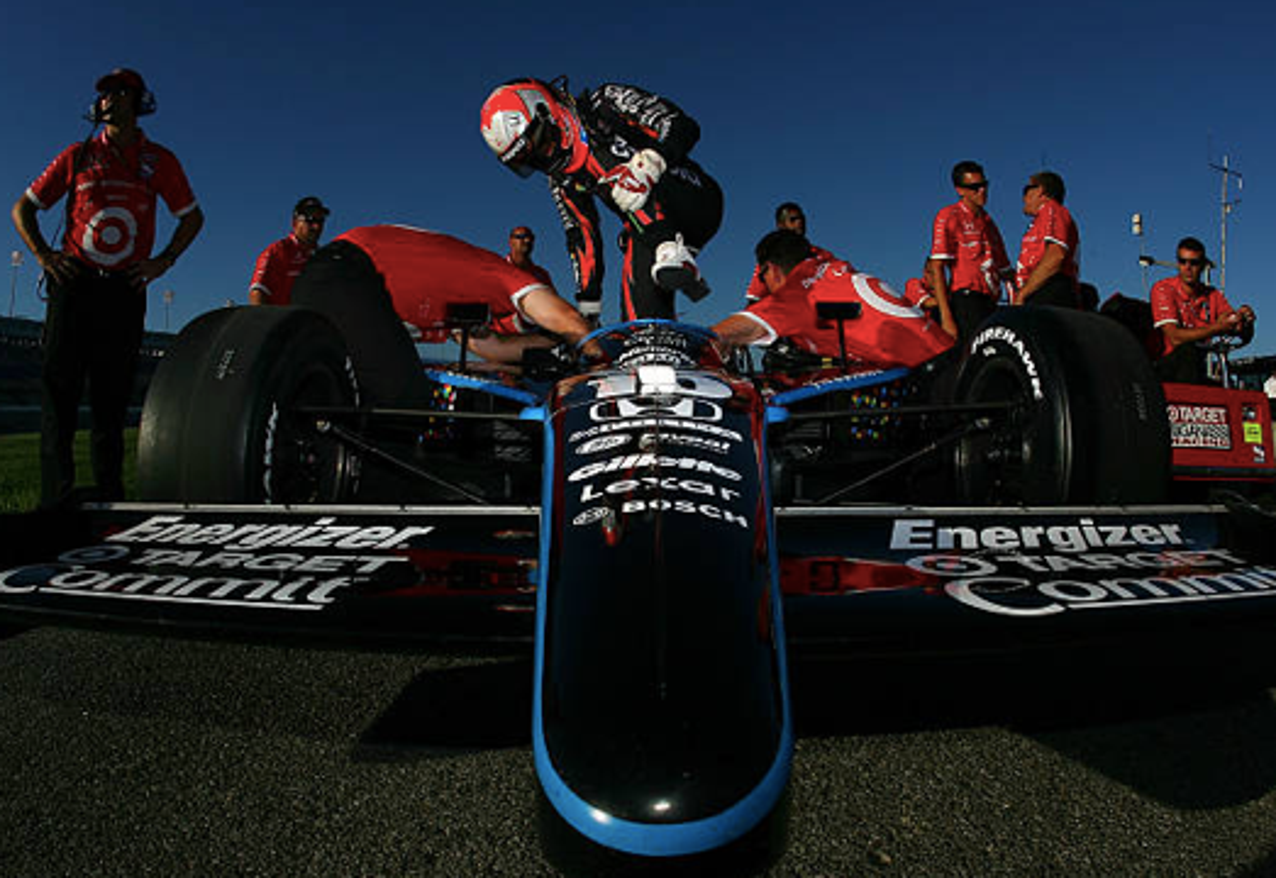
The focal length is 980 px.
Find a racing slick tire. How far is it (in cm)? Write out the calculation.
Position in the image: (1062, 413)
Opposite edges: (967, 352), (1167, 481)
Size in the image = sqrt((1167 - 967)^2 + (481 - 352)^2) = 238 px
Actual size: about 58.1 cm
Distance from the camera = focal length * actual size / size in the image = 980 * 58.1 / 238 = 239.2 cm
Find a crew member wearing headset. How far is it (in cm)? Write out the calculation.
Position in the image: (101, 274)
Opposite edges: (62, 498), (125, 69)
Size in the image = sqrt((125 - 62)^2 + (498 - 69)^2) = 434 px
Actual size: about 155.8 cm
Distance from the camera = focal length * actual size / size in the image = 980 * 155.8 / 434 = 351.8 cm
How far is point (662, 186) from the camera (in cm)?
426.1
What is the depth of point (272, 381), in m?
2.410
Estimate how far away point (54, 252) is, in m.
3.427
